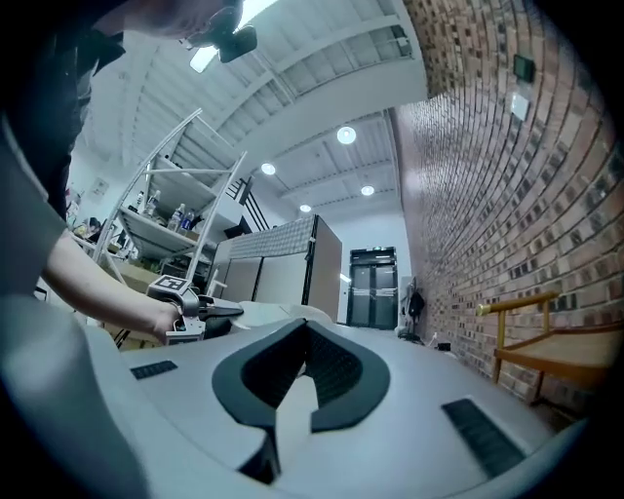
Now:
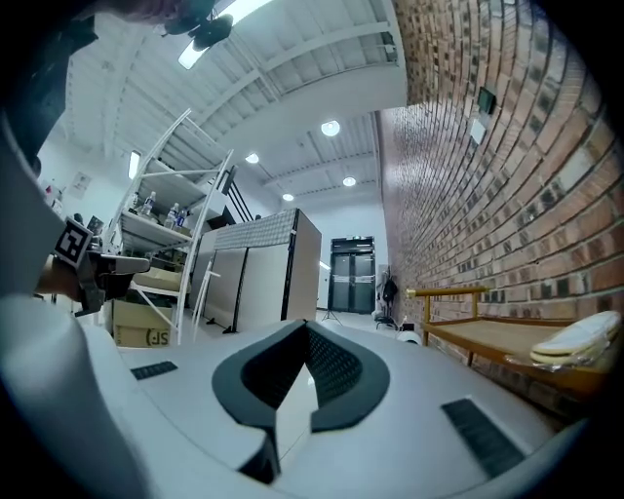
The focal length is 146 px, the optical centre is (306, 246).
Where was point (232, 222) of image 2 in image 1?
[249, 232]
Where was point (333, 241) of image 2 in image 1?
[352, 252]
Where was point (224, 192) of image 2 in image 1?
[241, 202]
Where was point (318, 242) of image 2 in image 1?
[338, 251]
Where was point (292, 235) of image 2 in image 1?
[310, 243]
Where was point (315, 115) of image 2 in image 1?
[330, 117]
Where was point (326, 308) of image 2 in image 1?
[344, 323]
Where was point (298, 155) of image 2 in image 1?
[315, 166]
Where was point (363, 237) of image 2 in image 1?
[383, 248]
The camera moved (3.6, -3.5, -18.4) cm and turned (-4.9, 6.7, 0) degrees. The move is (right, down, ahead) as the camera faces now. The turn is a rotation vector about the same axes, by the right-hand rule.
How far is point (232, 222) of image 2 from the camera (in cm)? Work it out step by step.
In image 1: (249, 232)
Lens distortion: small
With the camera's turn undone = (249, 232) rotated by (4.9, -6.7, 0) degrees = (227, 218)
Shift in x = 227 - 232 = -5 px, too small to triangulate
Depth by eye: about 416.8 cm
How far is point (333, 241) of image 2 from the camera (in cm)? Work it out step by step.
In image 1: (352, 252)
Lens distortion: small
With the camera's turn undone = (352, 252) rotated by (4.9, -6.7, 0) degrees = (334, 239)
Shift in y = 239 - 241 = -2 px, too small to triangulate
Depth by eye: about 656.6 cm
